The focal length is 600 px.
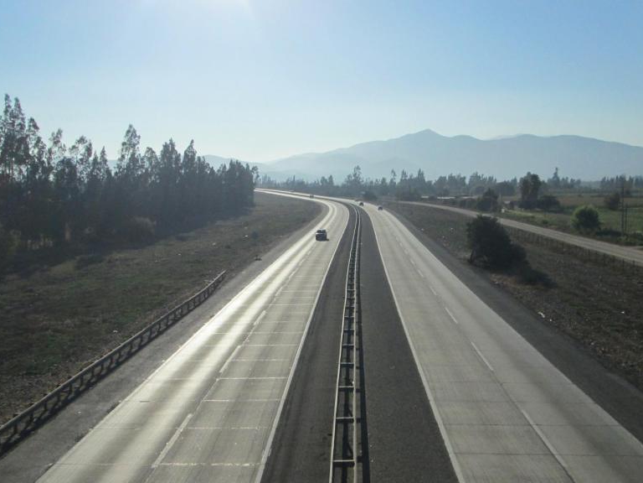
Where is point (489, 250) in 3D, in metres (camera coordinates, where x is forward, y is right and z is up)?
(52.14, 14.71, -0.78)

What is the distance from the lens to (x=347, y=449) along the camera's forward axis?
1531 centimetres

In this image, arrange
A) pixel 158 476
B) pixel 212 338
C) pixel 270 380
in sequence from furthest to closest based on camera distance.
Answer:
pixel 212 338 → pixel 270 380 → pixel 158 476

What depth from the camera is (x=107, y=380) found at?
21.7 meters

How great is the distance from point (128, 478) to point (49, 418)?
18.3ft

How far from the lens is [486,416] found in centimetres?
1747

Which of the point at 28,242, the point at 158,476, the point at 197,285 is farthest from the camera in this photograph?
the point at 28,242

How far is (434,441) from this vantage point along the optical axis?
51.6 feet

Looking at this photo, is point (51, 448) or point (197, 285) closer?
point (51, 448)

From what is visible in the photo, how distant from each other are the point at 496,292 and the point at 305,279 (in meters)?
13.9

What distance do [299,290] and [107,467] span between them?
25.9m

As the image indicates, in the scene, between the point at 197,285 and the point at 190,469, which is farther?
the point at 197,285

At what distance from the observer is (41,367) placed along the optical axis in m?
24.5

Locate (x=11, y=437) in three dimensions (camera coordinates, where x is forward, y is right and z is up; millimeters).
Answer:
(16601, -8401, -5304)

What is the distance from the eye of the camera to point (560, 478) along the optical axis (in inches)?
532

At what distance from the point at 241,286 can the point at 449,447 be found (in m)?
29.0

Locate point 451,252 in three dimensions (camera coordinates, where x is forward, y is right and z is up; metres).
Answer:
(62.28, 13.60, -1.19)

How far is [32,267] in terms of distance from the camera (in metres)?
57.8

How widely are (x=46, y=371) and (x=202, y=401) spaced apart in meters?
8.37

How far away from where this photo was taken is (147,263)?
58.5 meters

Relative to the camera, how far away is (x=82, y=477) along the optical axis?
13958 mm

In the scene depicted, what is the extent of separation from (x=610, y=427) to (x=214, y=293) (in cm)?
2787

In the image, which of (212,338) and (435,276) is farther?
(435,276)
